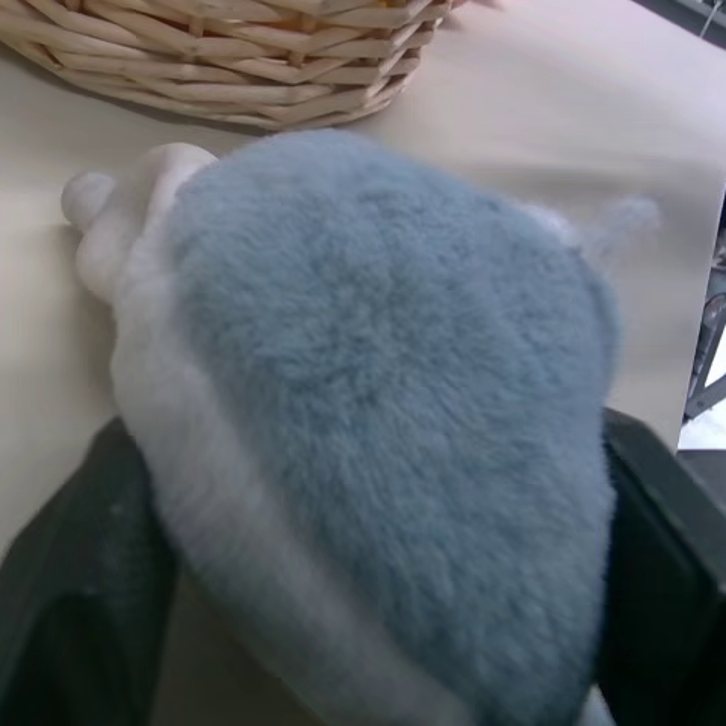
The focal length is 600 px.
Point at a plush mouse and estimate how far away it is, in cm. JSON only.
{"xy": [371, 439], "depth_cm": 6.0}
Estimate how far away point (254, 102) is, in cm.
18.5
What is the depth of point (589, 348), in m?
0.069
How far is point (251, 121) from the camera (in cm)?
19.5
